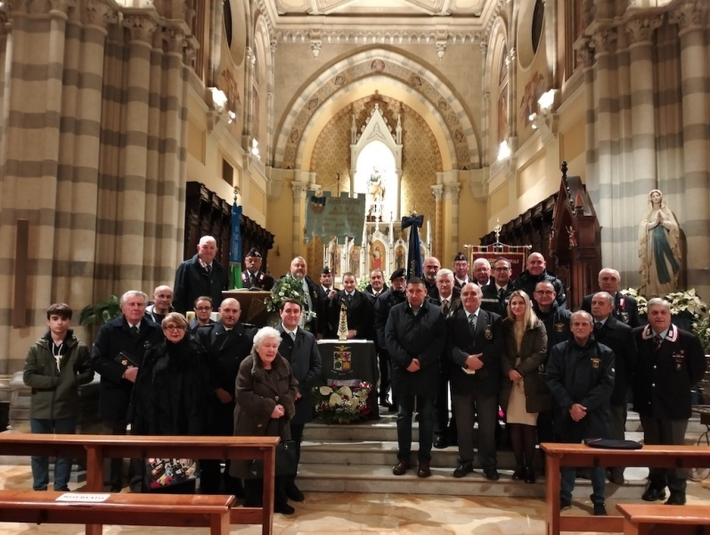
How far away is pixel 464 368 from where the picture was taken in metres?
4.93

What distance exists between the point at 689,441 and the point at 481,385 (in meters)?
2.65

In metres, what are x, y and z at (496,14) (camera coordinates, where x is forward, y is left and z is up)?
(16.27, -3.96, 7.05)

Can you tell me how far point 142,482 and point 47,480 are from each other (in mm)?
820

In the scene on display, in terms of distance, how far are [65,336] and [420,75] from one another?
15.2 meters

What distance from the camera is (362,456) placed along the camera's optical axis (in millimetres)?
5383

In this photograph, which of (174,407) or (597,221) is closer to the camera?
(174,407)

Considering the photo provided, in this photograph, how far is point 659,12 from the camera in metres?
8.11

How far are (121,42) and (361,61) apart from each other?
10.7 meters

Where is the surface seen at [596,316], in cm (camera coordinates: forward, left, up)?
(486, -202, -41)

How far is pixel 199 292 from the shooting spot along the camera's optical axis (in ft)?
19.0

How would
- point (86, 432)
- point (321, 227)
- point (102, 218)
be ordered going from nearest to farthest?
point (86, 432), point (321, 227), point (102, 218)

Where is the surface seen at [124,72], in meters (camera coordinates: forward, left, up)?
(8.34, 3.30, 2.79)

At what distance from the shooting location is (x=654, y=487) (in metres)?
4.68

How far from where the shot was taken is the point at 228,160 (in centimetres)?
1334

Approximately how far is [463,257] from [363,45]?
1300 cm

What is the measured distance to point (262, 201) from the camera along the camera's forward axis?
56.3ft

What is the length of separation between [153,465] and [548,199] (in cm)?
893

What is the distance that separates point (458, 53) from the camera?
17.8 meters

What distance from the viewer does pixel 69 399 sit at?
4742 millimetres

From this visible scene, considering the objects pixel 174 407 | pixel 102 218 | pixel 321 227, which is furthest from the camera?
pixel 102 218

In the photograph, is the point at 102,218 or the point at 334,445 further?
the point at 102,218

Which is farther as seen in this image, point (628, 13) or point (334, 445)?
point (628, 13)
